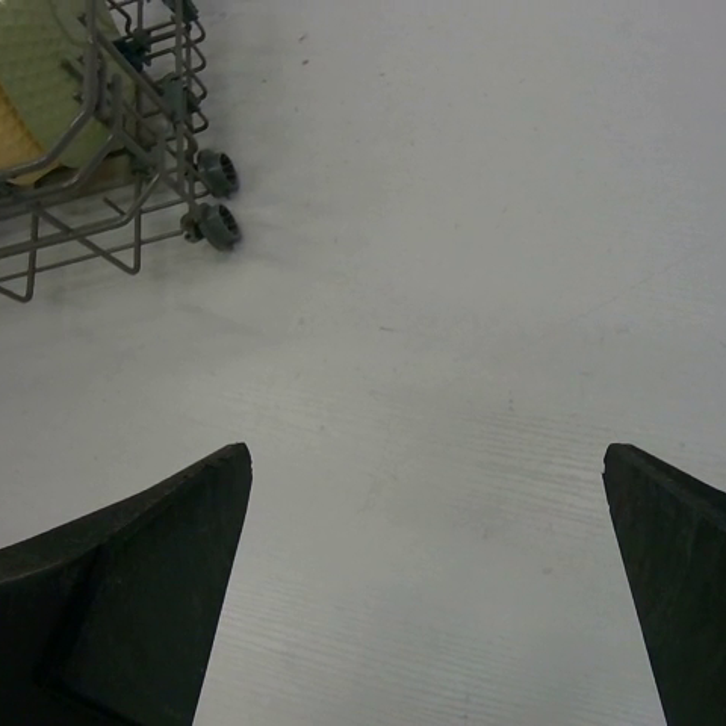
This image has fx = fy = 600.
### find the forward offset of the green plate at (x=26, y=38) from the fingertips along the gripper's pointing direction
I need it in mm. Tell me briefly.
294 mm more.

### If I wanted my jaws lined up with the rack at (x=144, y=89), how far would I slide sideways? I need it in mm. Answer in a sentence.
It's 174 mm to the left.

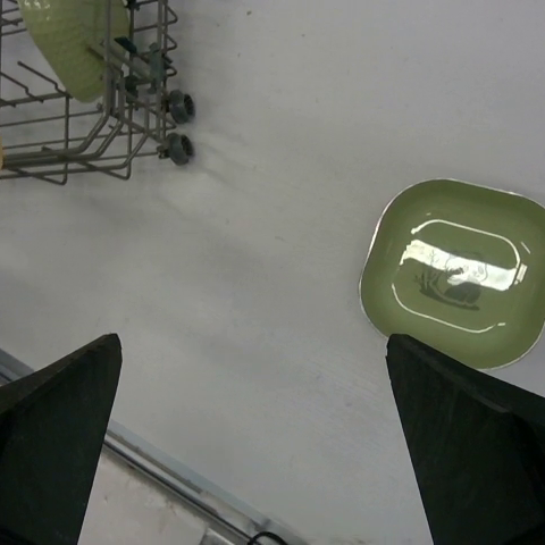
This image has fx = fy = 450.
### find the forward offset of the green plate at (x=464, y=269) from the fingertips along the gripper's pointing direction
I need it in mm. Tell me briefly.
178 mm more.

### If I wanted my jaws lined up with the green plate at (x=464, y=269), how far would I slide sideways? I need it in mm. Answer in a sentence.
It's 184 mm to the right.

